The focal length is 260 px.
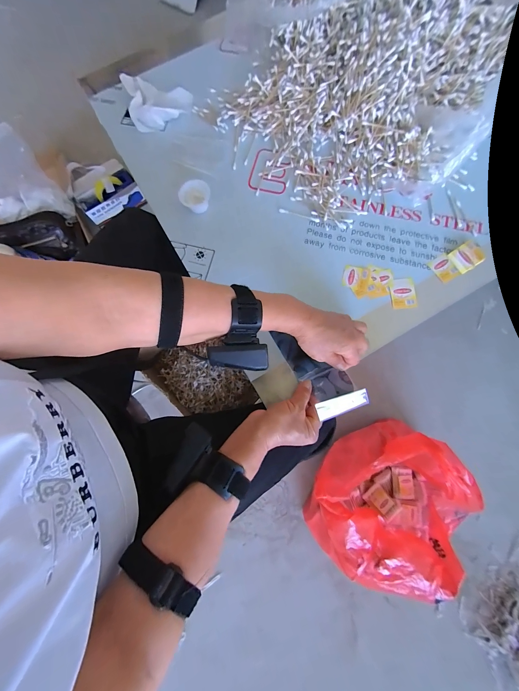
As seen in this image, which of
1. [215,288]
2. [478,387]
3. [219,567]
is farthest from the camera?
[478,387]

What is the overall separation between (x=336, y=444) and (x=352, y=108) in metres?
0.732

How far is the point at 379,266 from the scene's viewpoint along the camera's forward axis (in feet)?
1.445

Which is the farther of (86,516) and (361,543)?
(361,543)

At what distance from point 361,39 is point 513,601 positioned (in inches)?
52.24

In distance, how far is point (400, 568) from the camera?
544 millimetres

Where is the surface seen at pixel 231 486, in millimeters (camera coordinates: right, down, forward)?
(-30, 151, 278)

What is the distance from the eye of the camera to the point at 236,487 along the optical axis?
0.916ft

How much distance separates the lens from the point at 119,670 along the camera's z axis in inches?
7.42

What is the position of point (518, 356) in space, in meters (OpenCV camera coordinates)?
(0.859, 0.036, 0.862)

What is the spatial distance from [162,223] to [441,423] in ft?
3.169

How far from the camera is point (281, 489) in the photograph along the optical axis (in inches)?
30.78

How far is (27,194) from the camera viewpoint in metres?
0.829

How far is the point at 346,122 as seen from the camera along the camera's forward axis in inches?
17.77

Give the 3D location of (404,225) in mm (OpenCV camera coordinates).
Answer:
(252, -209, 453)

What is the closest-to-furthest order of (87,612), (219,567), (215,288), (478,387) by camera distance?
1. (87,612)
2. (215,288)
3. (219,567)
4. (478,387)

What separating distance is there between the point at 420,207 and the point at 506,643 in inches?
42.95

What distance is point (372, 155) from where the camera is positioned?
17.98 inches

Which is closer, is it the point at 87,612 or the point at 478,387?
the point at 87,612

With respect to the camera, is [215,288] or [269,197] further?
[269,197]

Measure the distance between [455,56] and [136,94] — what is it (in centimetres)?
55.5

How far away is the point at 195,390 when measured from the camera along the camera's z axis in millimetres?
761

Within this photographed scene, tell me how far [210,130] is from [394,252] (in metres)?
0.417
